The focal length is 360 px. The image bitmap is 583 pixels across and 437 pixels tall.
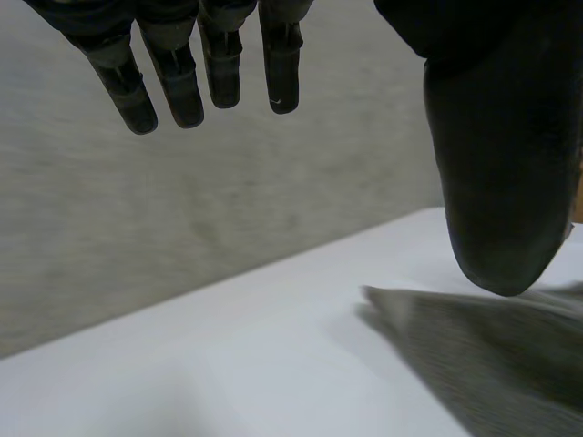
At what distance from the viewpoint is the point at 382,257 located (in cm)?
66.8

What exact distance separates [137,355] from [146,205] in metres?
0.237

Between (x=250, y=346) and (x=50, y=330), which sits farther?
(x=50, y=330)

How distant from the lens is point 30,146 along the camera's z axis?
49.5 cm

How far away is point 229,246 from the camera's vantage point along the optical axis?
26.46 inches

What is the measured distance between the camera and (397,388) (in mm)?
339

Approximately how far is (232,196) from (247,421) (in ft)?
1.346

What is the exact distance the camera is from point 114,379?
43.0 cm

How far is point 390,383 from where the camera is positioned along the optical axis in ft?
1.134

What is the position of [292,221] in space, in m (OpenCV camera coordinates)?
(0.001, 0.000, 0.738)

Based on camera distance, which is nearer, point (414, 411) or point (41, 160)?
point (414, 411)

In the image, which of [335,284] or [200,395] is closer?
[200,395]

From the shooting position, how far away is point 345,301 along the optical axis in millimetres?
521

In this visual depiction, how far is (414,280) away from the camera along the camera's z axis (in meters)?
0.549

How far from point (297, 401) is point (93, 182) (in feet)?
1.423

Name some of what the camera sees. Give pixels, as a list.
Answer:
- towel [492, 356]

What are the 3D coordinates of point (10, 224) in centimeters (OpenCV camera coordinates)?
(-39.5, 0.4, 49.6)

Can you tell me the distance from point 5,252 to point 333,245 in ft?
1.855
